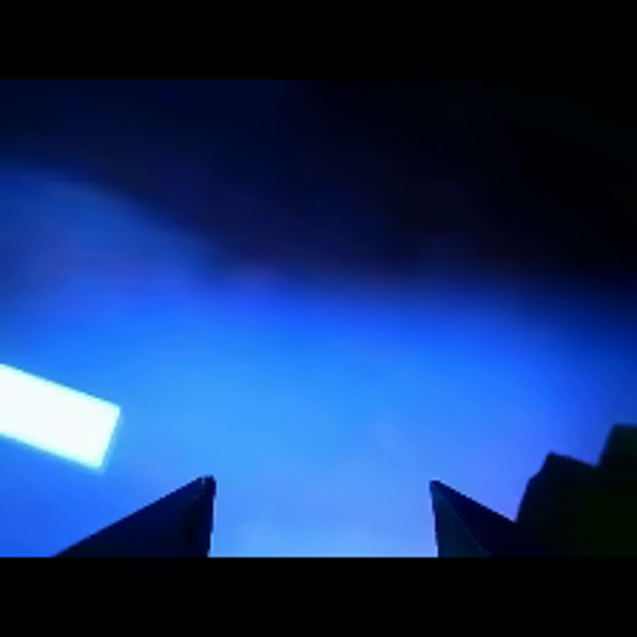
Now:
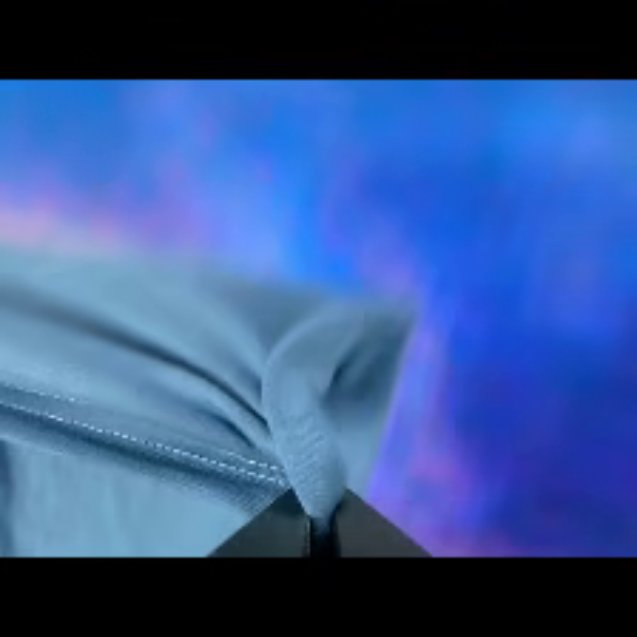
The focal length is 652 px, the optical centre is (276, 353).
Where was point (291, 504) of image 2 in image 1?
on the gripper
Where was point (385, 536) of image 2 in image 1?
on the gripper
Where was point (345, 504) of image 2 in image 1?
on the gripper
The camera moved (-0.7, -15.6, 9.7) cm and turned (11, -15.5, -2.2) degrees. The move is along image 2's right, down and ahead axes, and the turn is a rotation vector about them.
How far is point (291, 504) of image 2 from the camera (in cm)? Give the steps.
Same point in image 1: it moves with the camera, so can't triangulate
Depth by eye ≈ 16.8 cm
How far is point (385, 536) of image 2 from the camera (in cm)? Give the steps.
Same point in image 1: it moves with the camera, so can't triangulate
Depth by eye ≈ 14.7 cm
